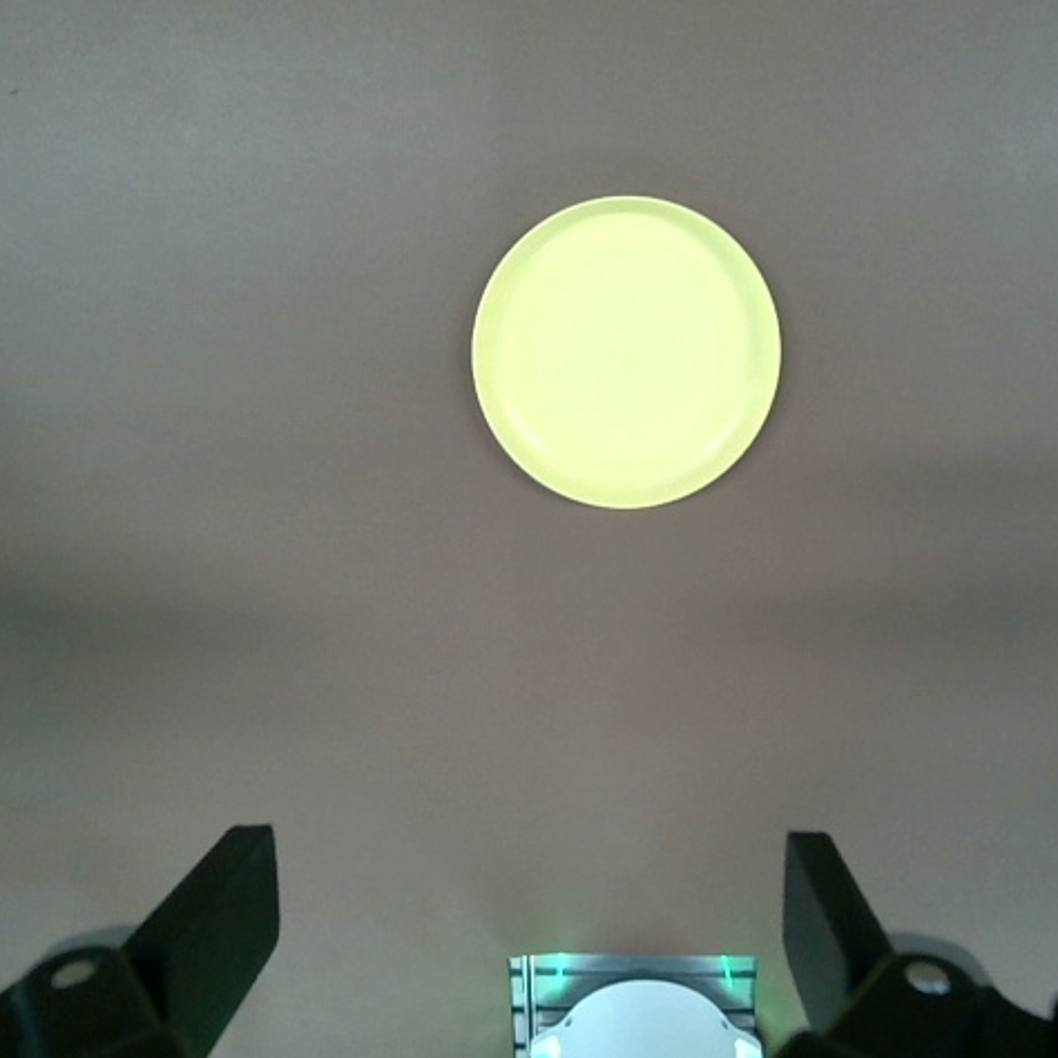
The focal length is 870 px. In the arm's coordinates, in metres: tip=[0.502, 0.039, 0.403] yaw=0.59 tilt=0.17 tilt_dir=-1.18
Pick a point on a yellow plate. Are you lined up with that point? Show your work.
Yellow plate: at (628, 329)
Where the gripper would land: (594, 455)
Offset right in the image ≈ 0.022 m
Offset up in the image ≈ 0.077 m
Image right, in the arm's axes = (cos(yaw), sin(yaw)) = (cos(0.59), sin(0.59)) = (0.831, 0.556)
Image up, in the arm's axes = (-sin(yaw), cos(yaw)) = (-0.556, 0.831)
Move = offset right × image right + offset up × image up = 0.022 × (0.831, 0.556) + 0.077 × (-0.556, 0.831) = (-0.025, 0.076) m
Goal = tip + move = (0.502, 0.039) + (-0.025, 0.076) = (0.477, 0.115) m
Distance to move = √((-0.025)² + 0.076²) = 0.080 m
Lined up (within 0.02 m)? 0.080 ≥ 0.02, so no
